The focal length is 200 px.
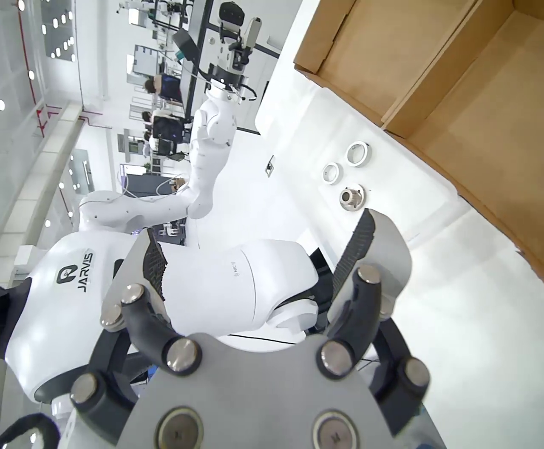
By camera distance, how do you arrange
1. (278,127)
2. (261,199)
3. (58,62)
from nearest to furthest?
(278,127) → (261,199) → (58,62)

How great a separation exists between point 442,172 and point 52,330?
0.607 metres

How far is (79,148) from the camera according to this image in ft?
15.664

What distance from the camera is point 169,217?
639 mm

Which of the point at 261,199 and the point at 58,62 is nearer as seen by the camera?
the point at 261,199

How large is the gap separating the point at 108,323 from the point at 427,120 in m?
0.427

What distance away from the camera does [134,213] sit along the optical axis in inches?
21.45

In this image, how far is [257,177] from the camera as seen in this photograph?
211.5 centimetres

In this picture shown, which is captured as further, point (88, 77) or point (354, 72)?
point (88, 77)

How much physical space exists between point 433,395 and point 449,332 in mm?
107

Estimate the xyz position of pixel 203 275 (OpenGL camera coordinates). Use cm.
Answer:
(-12.5, -12.7, -44.3)

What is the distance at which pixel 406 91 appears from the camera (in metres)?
0.261

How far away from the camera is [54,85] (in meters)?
4.301

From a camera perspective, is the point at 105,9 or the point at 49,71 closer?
the point at 105,9

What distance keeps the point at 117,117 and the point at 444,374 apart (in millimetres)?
6663

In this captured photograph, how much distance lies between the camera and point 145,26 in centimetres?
374.3

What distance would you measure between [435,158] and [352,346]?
34.4 cm

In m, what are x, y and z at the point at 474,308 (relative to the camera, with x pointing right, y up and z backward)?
(0.283, -0.119, -0.240)

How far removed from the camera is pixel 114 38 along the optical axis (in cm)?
383.7

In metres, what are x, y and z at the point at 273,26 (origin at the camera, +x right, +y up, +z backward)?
(0.053, 0.727, -0.737)

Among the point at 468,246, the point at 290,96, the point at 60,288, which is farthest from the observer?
the point at 290,96

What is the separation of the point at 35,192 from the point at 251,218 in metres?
4.663

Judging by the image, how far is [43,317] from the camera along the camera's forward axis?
289 mm
